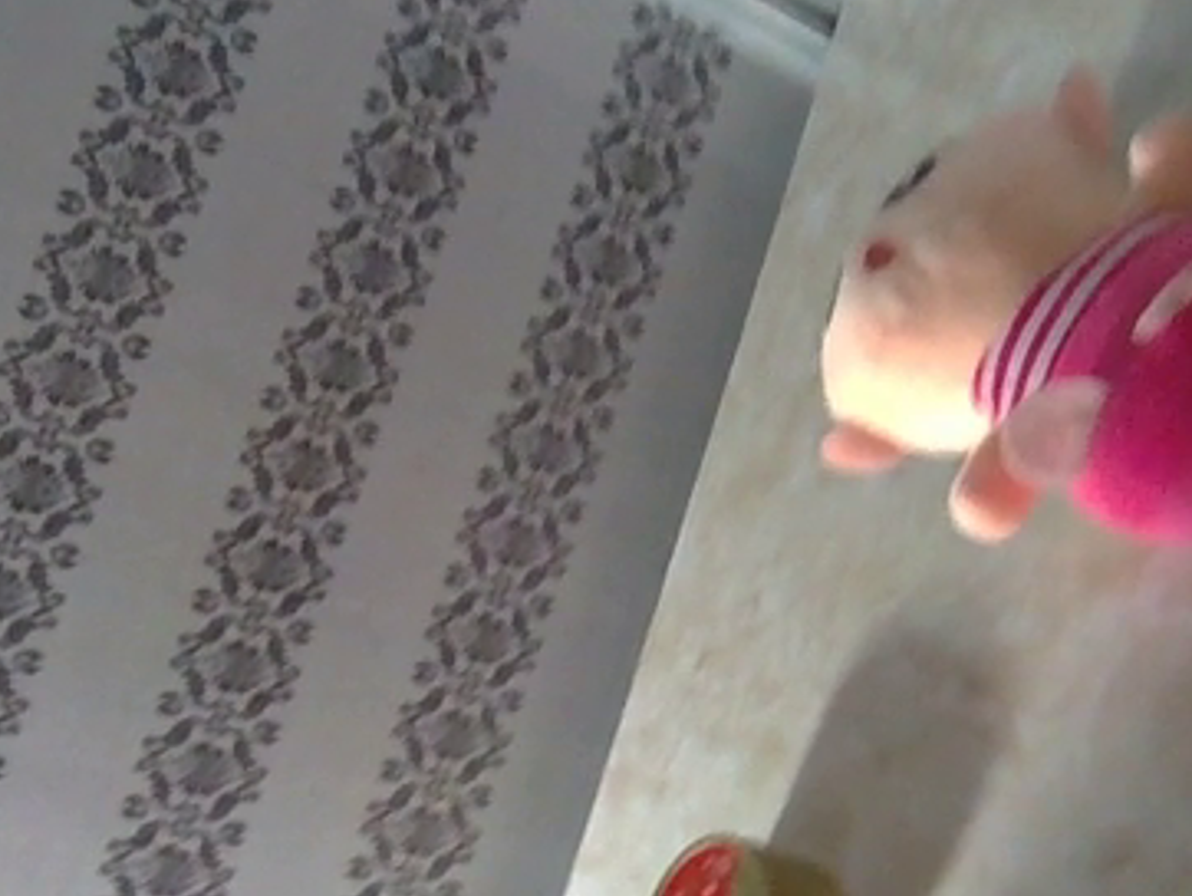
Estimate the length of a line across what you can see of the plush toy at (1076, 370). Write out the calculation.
Physical span ≈ 12.5 cm
Endpoints: (1010, 534), (1179, 116)
Span in pixels = sqrt((1179 - 1010)^2 + (534 - 116)^2) = 451 px
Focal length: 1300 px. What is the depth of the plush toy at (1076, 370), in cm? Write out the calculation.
Distance from the camera = focal length * physical span / span in pixels = 1300 * 12.5 / 451 = 36.0 cm
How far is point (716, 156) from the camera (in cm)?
80.1
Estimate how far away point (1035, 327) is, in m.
0.374
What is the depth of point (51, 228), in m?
0.686
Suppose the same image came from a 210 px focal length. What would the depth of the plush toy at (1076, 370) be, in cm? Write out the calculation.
Distance from the camera = focal length * physical span / span in pixels = 210 * 12.5 / 451 = 5.8 cm
